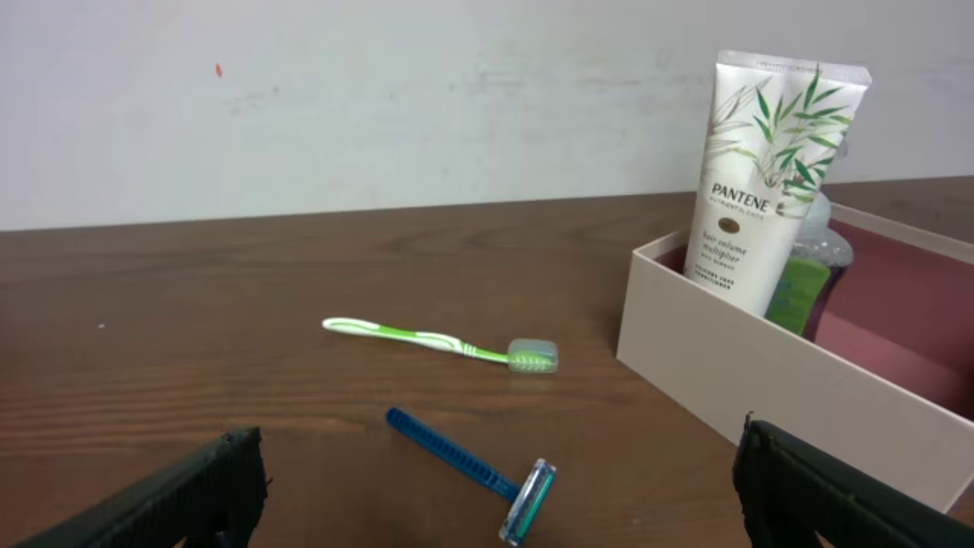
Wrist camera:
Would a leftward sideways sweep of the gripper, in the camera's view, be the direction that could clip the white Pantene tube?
no
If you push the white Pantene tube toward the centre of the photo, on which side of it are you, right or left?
right
